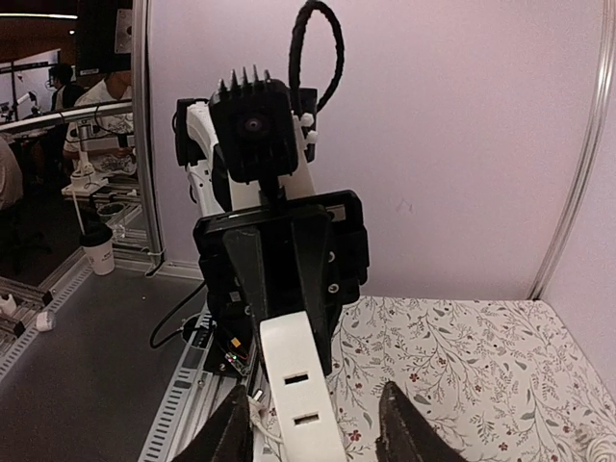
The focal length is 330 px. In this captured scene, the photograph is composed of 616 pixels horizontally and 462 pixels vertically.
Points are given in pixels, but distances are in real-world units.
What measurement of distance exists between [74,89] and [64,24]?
150.6 cm

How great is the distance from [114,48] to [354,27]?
540mm

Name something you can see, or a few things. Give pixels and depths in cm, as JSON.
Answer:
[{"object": "strip", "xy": [293, 386], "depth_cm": 8.4}]

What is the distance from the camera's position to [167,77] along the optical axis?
0.584 metres

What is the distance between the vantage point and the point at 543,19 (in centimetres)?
47.2

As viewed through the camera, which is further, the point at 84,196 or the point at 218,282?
the point at 84,196

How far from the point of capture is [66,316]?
0.557 meters

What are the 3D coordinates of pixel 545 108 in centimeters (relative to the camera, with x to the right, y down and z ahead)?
(52.1, -26.7, 56.2)

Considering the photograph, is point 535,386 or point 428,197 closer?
point 535,386

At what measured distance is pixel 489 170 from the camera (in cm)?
63.9

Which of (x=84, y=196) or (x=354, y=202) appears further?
(x=84, y=196)

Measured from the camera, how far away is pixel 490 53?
1.722ft

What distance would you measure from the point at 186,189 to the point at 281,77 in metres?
0.320

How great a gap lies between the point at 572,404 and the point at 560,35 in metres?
0.765

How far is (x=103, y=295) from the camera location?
63.5cm

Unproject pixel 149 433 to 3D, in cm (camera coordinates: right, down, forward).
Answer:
(-23.6, 30.3, 38.2)

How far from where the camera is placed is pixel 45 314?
0.517 m

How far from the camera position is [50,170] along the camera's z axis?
9.244ft
